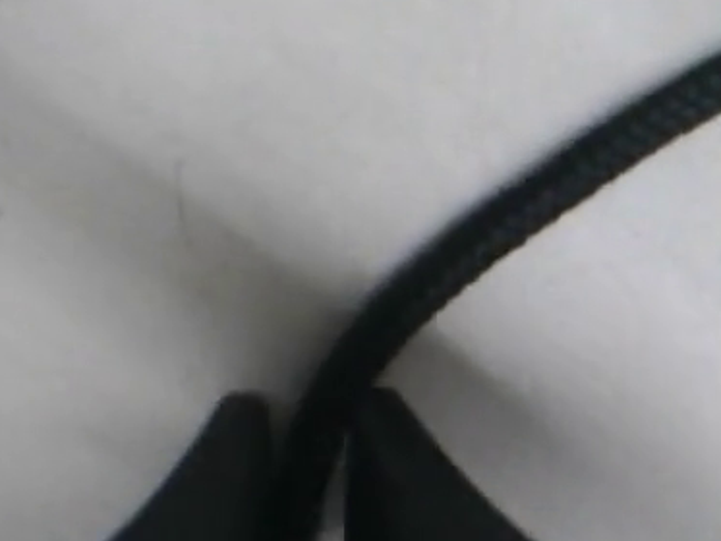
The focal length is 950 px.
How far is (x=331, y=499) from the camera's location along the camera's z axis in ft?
0.395

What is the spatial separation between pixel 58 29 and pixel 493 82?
0.166 feet

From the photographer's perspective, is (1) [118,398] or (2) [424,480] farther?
(1) [118,398]

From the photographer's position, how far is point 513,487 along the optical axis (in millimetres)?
122

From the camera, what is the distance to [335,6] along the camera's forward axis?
109 mm

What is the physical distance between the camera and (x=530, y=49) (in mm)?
111

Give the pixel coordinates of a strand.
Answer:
[544, 194]

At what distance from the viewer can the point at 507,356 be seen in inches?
4.66

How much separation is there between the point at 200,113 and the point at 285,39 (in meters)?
0.013

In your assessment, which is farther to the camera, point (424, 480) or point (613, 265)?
point (613, 265)

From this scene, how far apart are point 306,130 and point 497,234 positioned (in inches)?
0.99

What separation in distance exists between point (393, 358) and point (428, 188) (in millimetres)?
21

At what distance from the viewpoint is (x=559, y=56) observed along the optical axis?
0.367 ft

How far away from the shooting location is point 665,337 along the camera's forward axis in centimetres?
11.9

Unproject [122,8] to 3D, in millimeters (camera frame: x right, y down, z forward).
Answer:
(-27, -30, 107)

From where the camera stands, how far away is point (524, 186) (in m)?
0.110

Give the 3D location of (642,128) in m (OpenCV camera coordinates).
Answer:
(0.031, -0.016, 0.107)
